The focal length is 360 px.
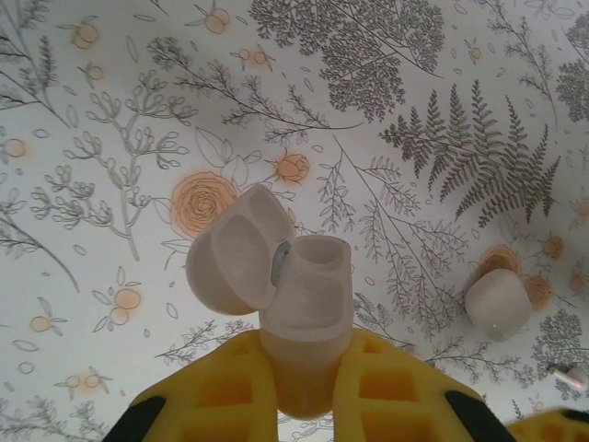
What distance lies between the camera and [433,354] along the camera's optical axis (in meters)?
0.251

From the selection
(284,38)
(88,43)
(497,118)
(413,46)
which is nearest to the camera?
(88,43)

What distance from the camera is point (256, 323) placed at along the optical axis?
216mm

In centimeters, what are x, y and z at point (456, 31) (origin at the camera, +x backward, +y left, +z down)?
(-25.0, -11.2, -13.4)

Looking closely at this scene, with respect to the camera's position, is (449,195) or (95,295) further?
(449,195)

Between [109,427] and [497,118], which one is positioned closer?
[109,427]

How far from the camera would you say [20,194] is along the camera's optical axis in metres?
0.179

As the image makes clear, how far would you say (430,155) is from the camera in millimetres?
246

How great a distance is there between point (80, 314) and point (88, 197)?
2.44 inches

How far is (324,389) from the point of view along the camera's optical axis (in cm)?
7.7

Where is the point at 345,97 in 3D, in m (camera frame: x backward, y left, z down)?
(-0.228, -0.030, -0.079)

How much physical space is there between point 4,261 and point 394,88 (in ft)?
0.804

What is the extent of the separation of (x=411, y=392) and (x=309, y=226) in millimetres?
161

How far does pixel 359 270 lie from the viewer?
23.4 cm

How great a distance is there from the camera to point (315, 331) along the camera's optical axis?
7.3cm

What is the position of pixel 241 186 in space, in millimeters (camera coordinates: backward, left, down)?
(-210, 33, -21)

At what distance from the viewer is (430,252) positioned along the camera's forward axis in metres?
0.248

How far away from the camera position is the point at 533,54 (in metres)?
0.271

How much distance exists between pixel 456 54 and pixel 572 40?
0.113 m

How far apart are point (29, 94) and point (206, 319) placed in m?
0.149

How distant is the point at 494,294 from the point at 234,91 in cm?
21.3

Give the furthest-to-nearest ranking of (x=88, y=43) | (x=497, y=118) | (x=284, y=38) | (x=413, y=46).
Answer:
1. (x=497, y=118)
2. (x=413, y=46)
3. (x=284, y=38)
4. (x=88, y=43)

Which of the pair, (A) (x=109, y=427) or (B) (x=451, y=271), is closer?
(A) (x=109, y=427)
